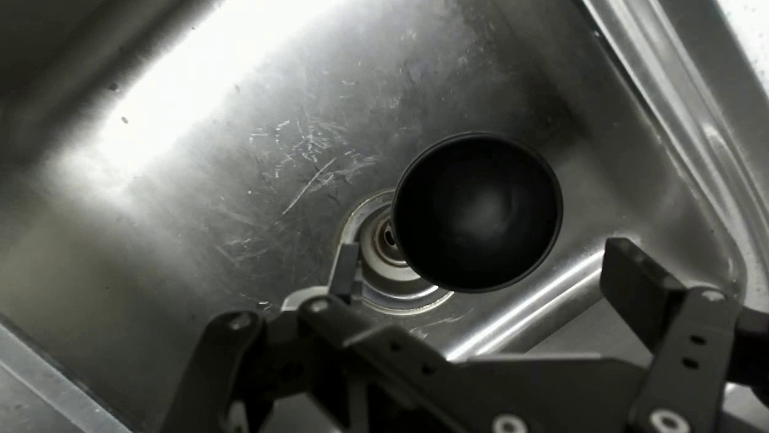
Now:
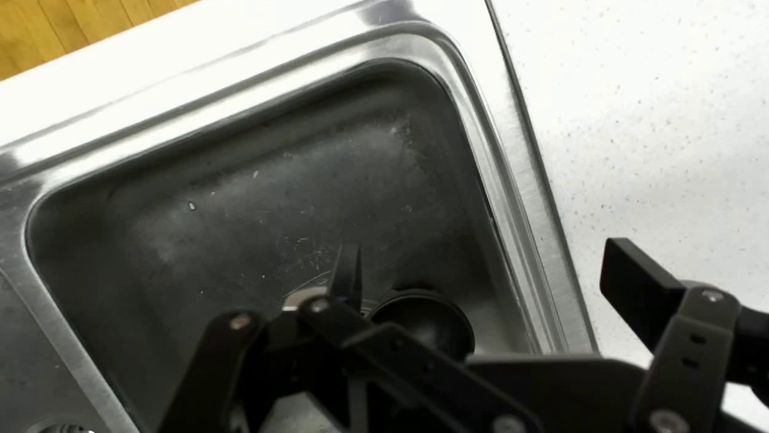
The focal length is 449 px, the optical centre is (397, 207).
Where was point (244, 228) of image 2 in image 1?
[200, 131]
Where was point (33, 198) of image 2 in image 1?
out of view
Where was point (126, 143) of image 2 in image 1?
out of view
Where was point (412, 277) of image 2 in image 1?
[447, 136]
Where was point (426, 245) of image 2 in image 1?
[454, 83]
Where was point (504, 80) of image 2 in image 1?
out of view
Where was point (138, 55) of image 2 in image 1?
out of view
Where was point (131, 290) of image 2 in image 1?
[83, 251]
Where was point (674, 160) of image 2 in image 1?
out of view
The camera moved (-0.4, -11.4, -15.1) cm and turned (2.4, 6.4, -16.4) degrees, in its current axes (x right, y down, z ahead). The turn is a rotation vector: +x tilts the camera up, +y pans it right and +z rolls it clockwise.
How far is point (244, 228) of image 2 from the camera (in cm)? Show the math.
Match in image 1: (200, 131)
Lens distortion: small
Without the rotation = (200, 131) rotated by (-2.4, -6.4, 16.4) degrees = (169, 84)
Disparity in y = 84 - 228 = -144 px
Pixels from centre = 84 - 207 = -123 px
Depth = (focal length * move down - pixels from centre * move ahead) / disparity = (449 * (-11.4) - (-123) * (-15.1)) / (-144) = (-5118.6 - 1857.3) / (-144) = -6975.9 / (-144) = 48.4 cm
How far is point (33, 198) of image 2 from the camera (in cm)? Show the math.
Match in image 1: out of view, so can't triangulate
Estimated depth: about 34.6 cm
